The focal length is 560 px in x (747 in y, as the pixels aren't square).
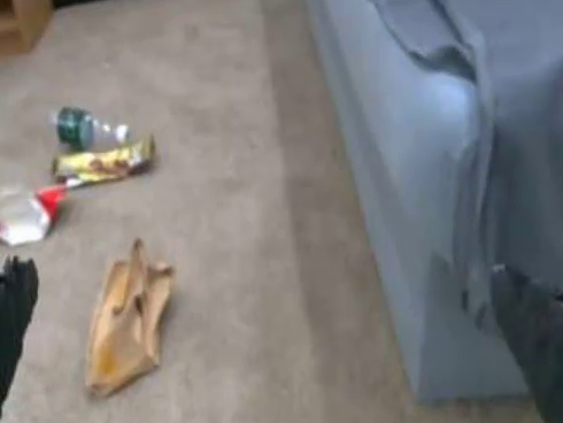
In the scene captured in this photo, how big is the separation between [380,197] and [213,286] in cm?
26.6

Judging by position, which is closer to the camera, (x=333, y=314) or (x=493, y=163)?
(x=493, y=163)

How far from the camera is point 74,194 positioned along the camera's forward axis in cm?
104.2

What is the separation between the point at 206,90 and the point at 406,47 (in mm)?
832

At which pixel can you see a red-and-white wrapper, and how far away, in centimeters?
(18, 212), 93.9 centimeters

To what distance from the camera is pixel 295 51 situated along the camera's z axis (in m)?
1.449

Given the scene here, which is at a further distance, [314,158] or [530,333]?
[314,158]

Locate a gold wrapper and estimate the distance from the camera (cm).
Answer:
(105,163), 108.4 cm

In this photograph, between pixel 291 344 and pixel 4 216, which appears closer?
pixel 291 344

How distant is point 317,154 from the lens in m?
1.101

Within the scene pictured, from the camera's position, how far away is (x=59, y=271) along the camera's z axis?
2.897 ft

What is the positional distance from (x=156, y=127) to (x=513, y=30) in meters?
0.842

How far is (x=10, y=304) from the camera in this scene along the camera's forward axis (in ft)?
0.340

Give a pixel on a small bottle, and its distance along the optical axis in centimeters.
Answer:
(86, 127), 114.0 centimeters

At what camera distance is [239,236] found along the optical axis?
0.927m

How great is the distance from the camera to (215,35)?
5.134 feet

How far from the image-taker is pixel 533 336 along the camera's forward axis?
116 millimetres

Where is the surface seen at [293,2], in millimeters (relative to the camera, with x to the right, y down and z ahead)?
(28, -457, 1706)

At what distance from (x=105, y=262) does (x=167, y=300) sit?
0.141 metres

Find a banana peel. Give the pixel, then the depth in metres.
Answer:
(129,327), 0.716 metres

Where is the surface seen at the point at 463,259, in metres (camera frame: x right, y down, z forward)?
(0.156, 0.033, 0.503)
